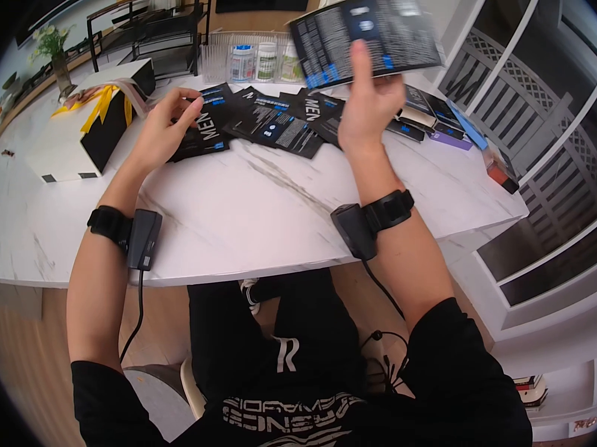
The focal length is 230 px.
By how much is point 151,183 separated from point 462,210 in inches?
21.43

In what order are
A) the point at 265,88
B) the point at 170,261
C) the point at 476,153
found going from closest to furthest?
the point at 170,261 < the point at 265,88 < the point at 476,153

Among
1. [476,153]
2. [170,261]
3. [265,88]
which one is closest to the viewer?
[170,261]

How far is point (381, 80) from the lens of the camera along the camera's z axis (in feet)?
0.73

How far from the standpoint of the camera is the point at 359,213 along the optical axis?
0.841ft

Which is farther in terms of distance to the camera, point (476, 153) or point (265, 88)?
point (476, 153)

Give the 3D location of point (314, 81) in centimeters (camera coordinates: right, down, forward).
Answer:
(1.6, -16.8, 23.5)

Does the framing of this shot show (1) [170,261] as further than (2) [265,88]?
No

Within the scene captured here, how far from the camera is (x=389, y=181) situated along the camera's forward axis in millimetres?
248

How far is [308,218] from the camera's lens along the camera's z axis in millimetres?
309

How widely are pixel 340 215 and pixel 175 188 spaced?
23.5 centimetres

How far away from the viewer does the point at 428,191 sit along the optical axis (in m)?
0.38

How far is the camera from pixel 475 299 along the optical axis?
100.9cm

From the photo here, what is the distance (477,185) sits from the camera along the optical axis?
42.9 centimetres

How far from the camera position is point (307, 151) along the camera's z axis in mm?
365

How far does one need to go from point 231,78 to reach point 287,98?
147mm

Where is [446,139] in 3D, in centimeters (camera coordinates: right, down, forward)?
(37.5, -21.8, 47.1)

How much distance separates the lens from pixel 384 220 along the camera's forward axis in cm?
25.4

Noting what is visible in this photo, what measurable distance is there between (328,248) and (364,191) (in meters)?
0.09

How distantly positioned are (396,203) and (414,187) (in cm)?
17.2

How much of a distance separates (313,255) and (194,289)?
0.40 meters

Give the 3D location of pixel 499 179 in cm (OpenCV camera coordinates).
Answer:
(55.6, -12.4, 45.1)
